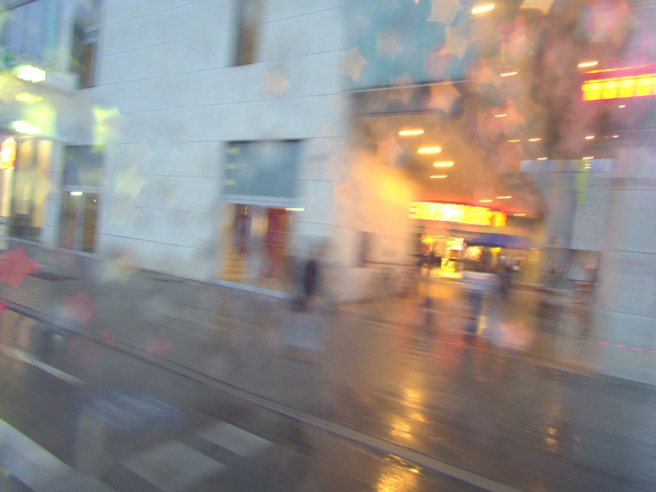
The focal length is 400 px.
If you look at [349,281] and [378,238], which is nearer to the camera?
[349,281]

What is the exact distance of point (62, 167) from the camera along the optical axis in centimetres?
1402

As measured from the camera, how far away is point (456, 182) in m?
15.6

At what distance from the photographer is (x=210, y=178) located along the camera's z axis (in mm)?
10505

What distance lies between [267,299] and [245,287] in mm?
944

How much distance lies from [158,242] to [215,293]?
8.45 feet

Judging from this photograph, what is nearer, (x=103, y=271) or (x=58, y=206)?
(x=103, y=271)

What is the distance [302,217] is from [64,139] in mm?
5913

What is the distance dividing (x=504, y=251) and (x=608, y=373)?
2.60 metres

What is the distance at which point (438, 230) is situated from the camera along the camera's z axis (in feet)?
70.9

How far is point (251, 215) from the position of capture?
9.85m

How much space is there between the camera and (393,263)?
12547 mm

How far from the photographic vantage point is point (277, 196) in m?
9.55

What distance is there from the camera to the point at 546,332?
10.3 metres

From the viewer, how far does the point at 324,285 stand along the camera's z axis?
211 inches

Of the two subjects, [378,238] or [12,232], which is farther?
[378,238]

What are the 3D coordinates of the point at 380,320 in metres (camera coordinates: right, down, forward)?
(1.12, 1.51, 8.60)

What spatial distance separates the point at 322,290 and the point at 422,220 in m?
17.4

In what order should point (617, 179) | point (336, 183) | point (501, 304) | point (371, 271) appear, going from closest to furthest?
point (617, 179) < point (501, 304) < point (336, 183) < point (371, 271)

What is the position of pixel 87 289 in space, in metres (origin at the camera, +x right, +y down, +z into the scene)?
(-5.06, 0.88, 8.38)

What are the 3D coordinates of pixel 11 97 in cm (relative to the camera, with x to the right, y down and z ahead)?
(-677, -304, 857)

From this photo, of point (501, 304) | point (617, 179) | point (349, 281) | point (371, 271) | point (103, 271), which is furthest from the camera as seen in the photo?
point (103, 271)

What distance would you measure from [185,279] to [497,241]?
7.71 metres
